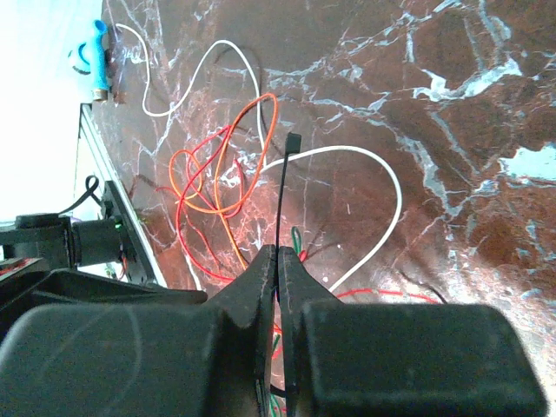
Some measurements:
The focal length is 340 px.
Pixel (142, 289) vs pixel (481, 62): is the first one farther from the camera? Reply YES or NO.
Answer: YES
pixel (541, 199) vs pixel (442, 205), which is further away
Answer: Pixel (442, 205)
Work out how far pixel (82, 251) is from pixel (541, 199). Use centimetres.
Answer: 47.0 centimeters
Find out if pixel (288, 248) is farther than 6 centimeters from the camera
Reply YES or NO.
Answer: YES
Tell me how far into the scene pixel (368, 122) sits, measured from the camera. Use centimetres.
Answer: 17.9 centimeters
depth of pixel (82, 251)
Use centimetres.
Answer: 43.3 centimeters
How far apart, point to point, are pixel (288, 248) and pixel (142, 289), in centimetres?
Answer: 8.7 centimeters
